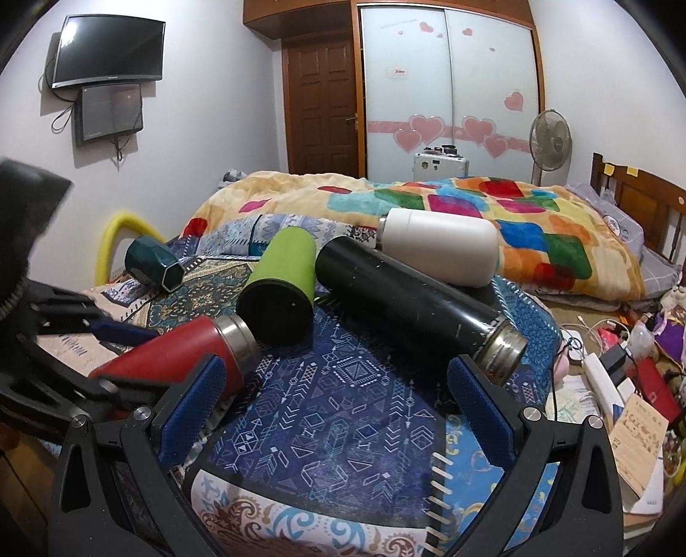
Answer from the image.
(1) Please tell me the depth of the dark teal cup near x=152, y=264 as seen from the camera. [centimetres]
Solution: 29.6 cm.
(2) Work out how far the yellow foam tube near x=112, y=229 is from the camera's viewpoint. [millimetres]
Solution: 939 mm.
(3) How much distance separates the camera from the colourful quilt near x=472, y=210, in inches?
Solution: 27.4 in.
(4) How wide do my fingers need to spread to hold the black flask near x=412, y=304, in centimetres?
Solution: 5.6 cm.
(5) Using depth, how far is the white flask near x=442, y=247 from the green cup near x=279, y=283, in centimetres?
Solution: 17.3 cm.
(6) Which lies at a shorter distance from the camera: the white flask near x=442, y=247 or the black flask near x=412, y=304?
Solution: The black flask.
